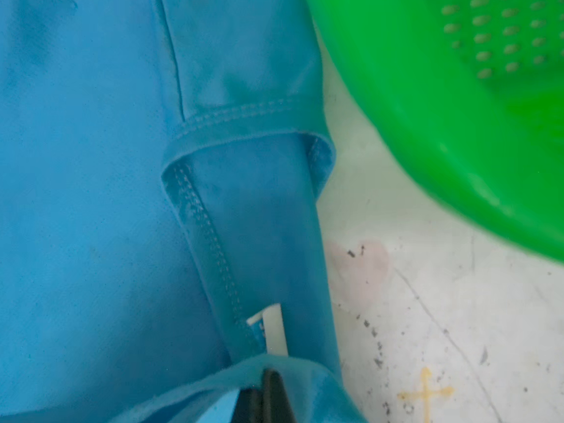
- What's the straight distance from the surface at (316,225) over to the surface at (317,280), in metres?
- Looks like 0.022 m.
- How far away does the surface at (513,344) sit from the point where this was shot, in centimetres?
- I'd estimate 16.2 cm.
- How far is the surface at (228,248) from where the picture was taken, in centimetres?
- Around 13.5 cm.
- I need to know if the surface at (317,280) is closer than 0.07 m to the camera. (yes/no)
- no
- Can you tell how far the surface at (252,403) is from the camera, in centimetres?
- Looks like 7.8 cm.
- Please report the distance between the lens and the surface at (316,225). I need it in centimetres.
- Somewhere near 13.8 cm.
